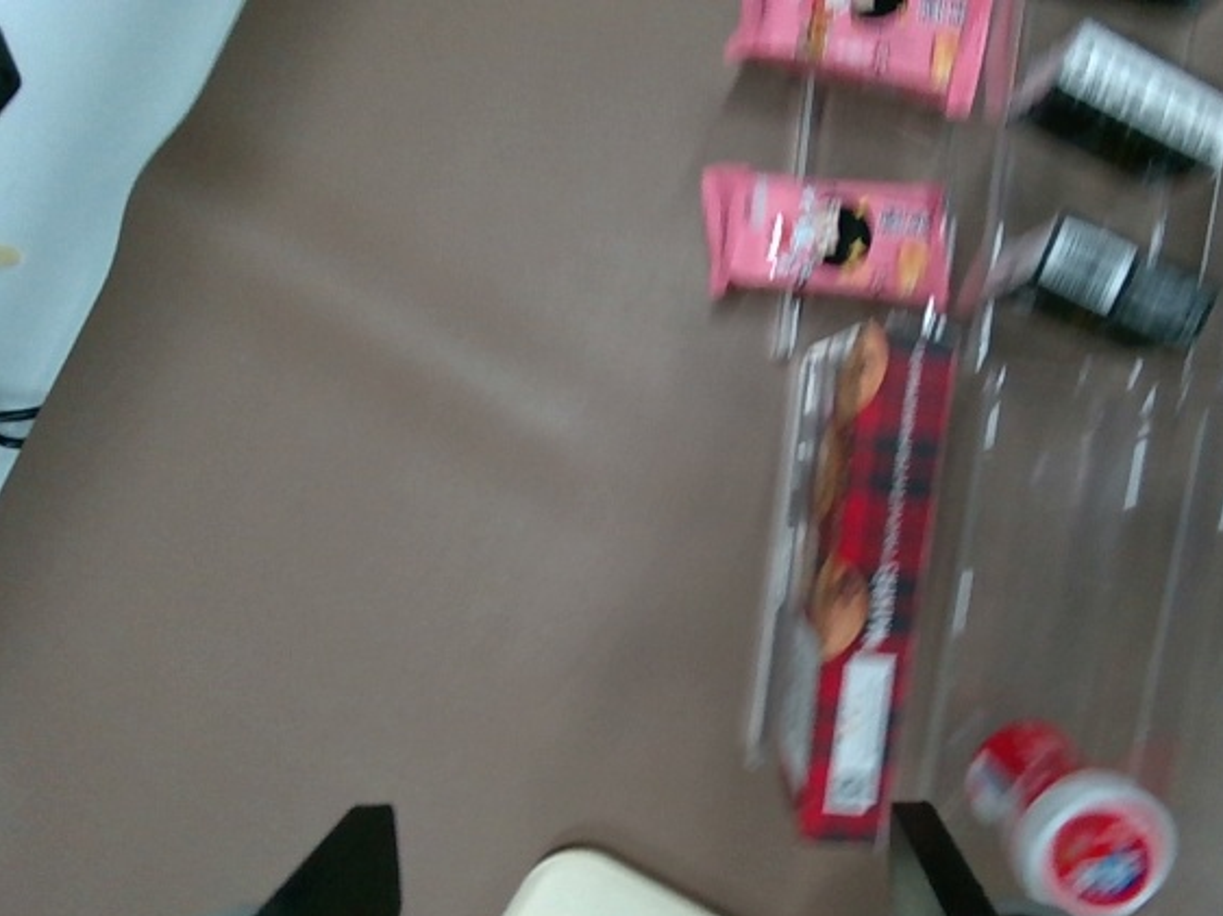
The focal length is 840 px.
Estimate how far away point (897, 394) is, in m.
0.361
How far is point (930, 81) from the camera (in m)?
0.390
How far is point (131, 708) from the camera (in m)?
0.498
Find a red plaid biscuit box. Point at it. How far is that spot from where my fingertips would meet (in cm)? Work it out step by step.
Where the fingertips would meet: pixel (650, 811), depth ≈ 15.5 cm
Red plaid biscuit box: pixel (875, 381), depth ≈ 36.1 cm
Forward = object depth - fingertip depth = 36.1 - 15.5 = 20.6 cm
Right of the fingertips ≈ 8.4 cm
Down from the fingertips ≈ -11.4 cm
Distance = √(forward² + right² + down²) = √(20.6² + 8.4² + (-11.4)²) = 25.0 cm
